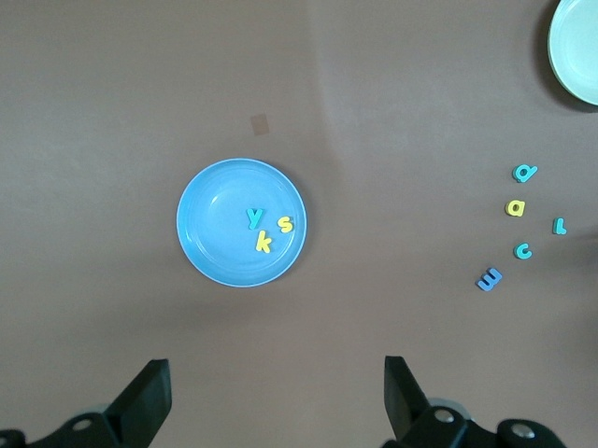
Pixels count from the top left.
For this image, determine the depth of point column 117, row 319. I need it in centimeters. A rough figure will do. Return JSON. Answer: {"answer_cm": 60}
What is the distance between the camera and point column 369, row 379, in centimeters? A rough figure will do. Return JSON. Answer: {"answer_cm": 61}
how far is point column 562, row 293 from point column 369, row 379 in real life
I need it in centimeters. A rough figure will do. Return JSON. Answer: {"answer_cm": 35}
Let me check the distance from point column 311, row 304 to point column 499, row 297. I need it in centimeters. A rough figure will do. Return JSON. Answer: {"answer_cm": 31}
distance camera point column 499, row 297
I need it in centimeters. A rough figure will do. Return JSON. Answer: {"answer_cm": 59}
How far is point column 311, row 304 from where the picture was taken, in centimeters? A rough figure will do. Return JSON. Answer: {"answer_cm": 59}
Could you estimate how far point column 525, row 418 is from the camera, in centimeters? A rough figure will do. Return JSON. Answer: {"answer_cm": 62}
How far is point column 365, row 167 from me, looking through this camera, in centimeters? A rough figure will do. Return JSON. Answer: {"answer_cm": 56}
